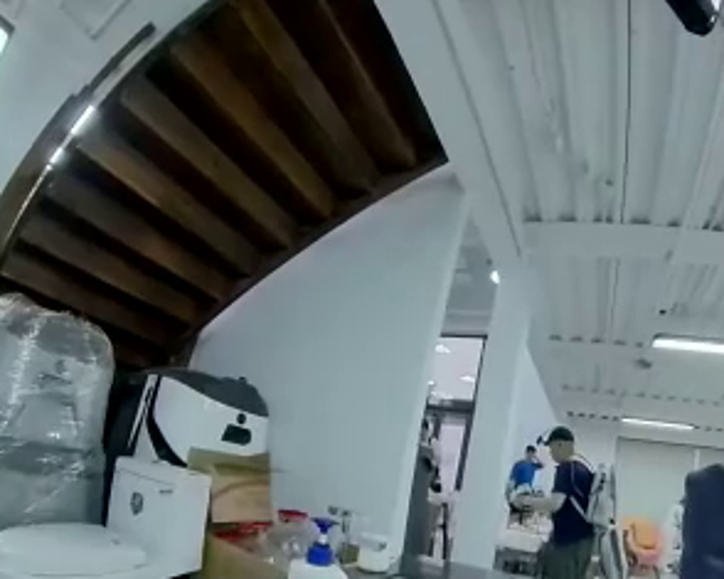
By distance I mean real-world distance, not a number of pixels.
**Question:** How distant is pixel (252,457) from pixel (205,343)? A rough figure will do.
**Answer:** 1.1 m

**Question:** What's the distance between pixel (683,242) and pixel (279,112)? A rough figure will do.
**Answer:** 2.2 m

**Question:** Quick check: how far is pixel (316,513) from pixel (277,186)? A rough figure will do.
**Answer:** 1.6 m

